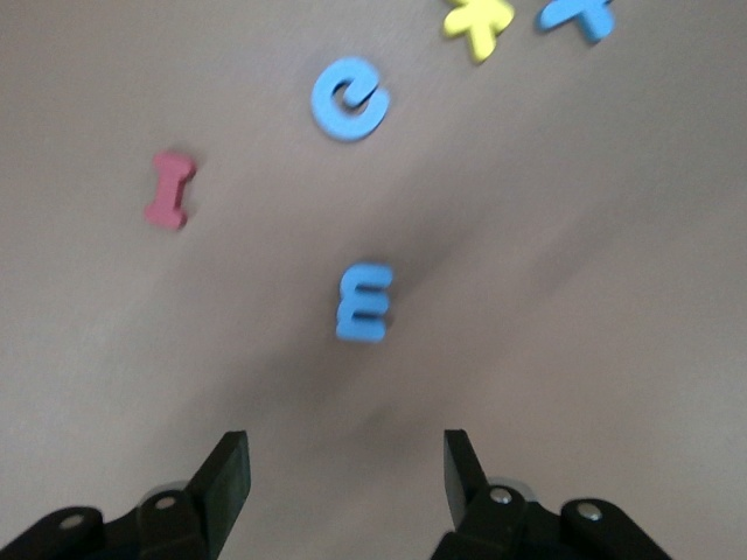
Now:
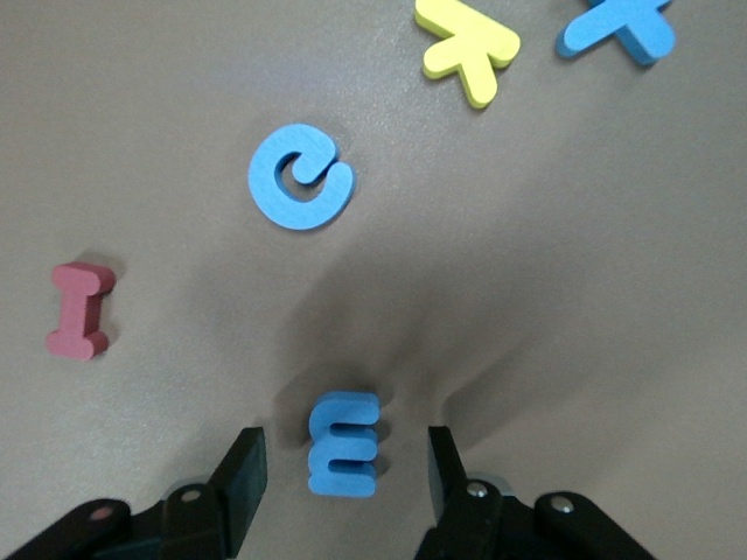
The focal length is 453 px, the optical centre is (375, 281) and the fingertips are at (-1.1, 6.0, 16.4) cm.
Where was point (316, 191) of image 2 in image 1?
[361, 111]
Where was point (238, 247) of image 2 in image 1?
[295, 150]
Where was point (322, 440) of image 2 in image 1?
[348, 298]
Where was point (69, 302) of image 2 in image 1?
[163, 182]
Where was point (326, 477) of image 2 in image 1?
[349, 325]
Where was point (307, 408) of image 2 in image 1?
[339, 274]
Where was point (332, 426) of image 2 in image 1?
[356, 288]
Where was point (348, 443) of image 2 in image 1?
[367, 301]
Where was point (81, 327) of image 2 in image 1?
[170, 202]
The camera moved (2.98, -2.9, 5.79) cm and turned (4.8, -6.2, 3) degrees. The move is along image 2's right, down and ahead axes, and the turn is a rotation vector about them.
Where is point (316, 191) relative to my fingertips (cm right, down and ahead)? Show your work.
Match in image 1: (361, 111)
Lens distortion: small
Without the rotation = (361, 111) rotated by (-4.8, 6.2, -3) degrees = (402, 153)
Disparity in x = 402 - 316 = 86 px
Pixels from centre = 402 - 375 = 27 px
Depth = (focal length * move right - pixels from centre * move ahead) / disparity = (453 * 2.98 - 27 * 5.79) / 86 = (1349.94 - 156.33) / 86 = 1193.61 / 86 = 13.9 cm
Right of the camera = (x - centre x) * depth / focal length = (316 - 375) * 13.9 / 453 = -1.8 cm
Down from the camera = (y - centre y) * depth / focal length = (191 - 281) * 13.9 / 453 = -2.8 cm
Offset = (right, down, depth) - fingertips = (-1.8, -2.8, 13.9) - (-1.1, 6.0, 16.4) = (-0.7, -8.8, -2.5) cm
Between the fingers? no
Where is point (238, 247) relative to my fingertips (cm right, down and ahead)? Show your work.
Match in image 1: (295, 150)
Lens distortion: small
Without the rotation = (295, 150) rotated by (-4.8, 6.2, -3) degrees = (340, 195)
Disparity in x = 340 - 238 = 102 px
Pixels from centre = 340 - 375 = -35 px
Depth = (focal length * move right - pixels from centre * move ahead) / disparity = (453 * 2.98 - (-35) * 5.79) / 102 = (1349.94 - (-202.65)) / 102 = 1552.59 / 102 = 15.2 cm
Right of the camera = (x - centre x) * depth / focal length = (238 - 375) * 15.2 / 453 = -4.6 cm
Down from the camera = (y - centre y) * depth / focal length = (247 - 281) * 15.2 / 453 = -1.1 cm
Offset = (right, down, depth) - fingertips = (-4.6, -1.1, 15.2) - (-1.1, 6.0, 16.4) = (-3.5, -7.1, -1.2) cm
Between the fingers? no
